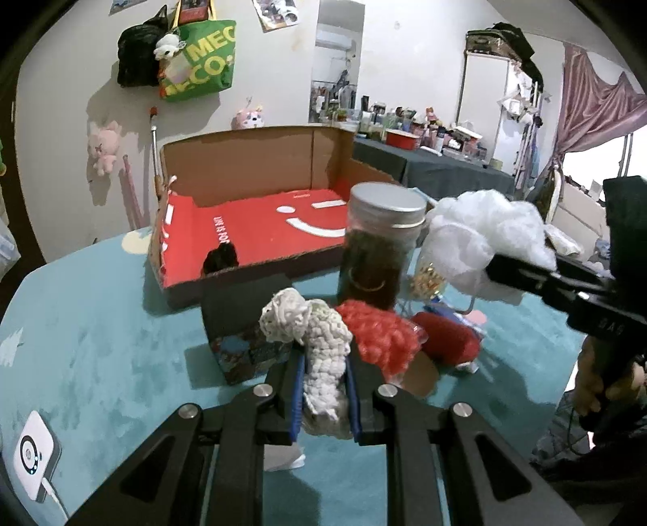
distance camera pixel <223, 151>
Around 36 cm.
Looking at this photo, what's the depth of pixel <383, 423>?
Around 7 cm.
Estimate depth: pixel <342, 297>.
I'd say 21 cm.
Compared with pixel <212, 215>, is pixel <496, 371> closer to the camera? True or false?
true
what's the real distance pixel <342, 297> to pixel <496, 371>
About 18 cm.
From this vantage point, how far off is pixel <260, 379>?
Somewhere near 18 cm.
